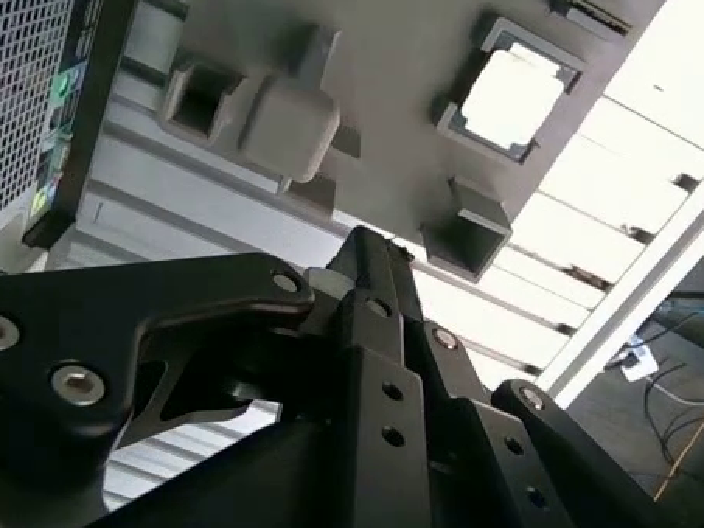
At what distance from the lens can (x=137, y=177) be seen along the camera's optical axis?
373 mm

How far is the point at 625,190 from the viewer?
37.5cm

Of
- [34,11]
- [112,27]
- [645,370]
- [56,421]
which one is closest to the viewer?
[56,421]

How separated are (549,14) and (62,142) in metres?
0.265

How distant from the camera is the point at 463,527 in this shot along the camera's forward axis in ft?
0.269

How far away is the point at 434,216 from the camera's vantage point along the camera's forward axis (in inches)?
14.87

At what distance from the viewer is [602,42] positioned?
1.071ft

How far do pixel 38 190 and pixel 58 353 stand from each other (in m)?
0.289

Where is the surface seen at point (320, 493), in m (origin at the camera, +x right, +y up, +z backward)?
(-0.004, -0.029, -0.076)

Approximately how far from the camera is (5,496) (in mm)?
65

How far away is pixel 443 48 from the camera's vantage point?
0.330 m

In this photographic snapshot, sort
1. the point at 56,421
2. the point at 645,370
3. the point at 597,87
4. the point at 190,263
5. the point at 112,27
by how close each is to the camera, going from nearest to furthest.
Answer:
the point at 56,421 < the point at 190,263 < the point at 112,27 < the point at 597,87 < the point at 645,370

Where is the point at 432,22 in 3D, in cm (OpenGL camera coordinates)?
(4.1, 12.4, -32.4)

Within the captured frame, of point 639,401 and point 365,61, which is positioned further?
point 639,401

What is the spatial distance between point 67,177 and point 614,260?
1.113 feet

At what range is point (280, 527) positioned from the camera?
0.224ft

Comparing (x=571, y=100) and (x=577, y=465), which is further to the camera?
(x=571, y=100)

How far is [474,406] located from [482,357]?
34.7 centimetres

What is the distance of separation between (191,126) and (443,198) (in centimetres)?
15.1

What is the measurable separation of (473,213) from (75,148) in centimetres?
22.5

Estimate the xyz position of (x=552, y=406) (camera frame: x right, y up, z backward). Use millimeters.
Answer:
(39, -28, -121)

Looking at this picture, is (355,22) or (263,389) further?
(355,22)

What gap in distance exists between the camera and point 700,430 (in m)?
1.566
